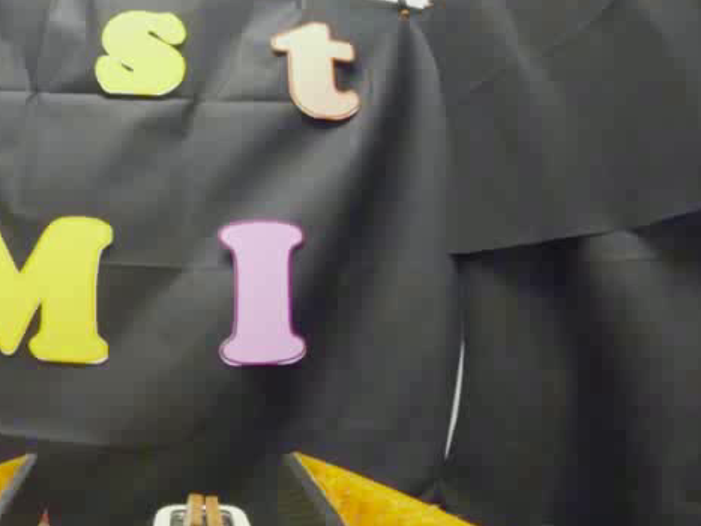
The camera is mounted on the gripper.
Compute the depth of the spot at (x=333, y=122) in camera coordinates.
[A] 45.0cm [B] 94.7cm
[B]
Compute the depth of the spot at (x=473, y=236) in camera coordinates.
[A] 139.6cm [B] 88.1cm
[B]
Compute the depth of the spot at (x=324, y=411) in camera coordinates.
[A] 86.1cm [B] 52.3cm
[A]
